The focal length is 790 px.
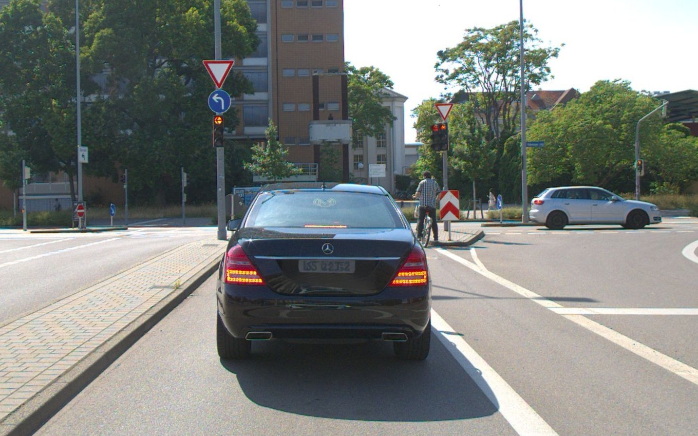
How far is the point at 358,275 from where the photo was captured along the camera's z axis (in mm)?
6040

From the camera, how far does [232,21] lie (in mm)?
65369

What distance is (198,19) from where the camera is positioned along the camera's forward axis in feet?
191

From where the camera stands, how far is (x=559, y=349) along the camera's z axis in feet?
24.7

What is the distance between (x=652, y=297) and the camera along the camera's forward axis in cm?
1113

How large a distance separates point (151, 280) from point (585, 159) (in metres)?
42.8

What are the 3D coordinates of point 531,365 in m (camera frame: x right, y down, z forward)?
(1.54, 1.19, 6.75)

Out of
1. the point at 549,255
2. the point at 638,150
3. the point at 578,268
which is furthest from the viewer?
the point at 638,150

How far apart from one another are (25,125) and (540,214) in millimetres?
48373

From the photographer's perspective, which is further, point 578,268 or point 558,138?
point 558,138

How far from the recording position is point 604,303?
1058 centimetres

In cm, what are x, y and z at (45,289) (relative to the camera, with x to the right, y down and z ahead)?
(-455, 102, 1173)

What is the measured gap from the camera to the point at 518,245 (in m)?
20.2

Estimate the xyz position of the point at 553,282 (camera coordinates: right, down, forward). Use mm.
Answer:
(3298, 985, 12839)

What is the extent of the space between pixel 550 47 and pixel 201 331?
73.5 meters

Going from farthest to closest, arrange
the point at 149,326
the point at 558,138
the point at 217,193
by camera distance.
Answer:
the point at 217,193 > the point at 558,138 > the point at 149,326

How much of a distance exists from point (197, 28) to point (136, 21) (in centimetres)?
450

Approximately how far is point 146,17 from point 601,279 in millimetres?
50854

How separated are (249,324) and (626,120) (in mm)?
47123

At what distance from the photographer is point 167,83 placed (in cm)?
5699

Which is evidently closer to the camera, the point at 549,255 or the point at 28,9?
the point at 549,255

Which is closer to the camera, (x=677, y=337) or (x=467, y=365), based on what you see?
(x=467, y=365)

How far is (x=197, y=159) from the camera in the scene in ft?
204
